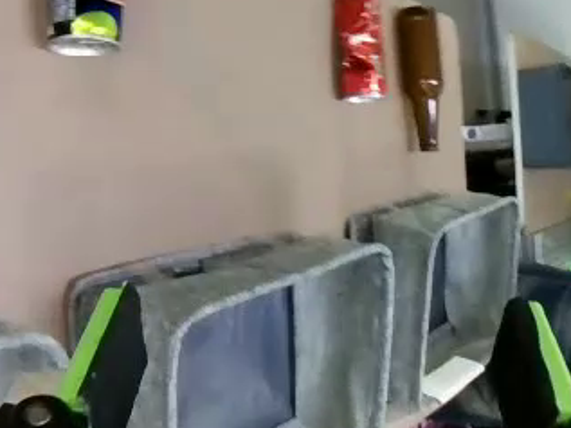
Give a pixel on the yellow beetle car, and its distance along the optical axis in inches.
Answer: I can't tell, because I don't see any yellow beetle car.
Give the pixel coordinates of the red can.
Answer: (x=357, y=45)
Give the pixel coordinates of a grey basket.
Answer: (x=431, y=222)
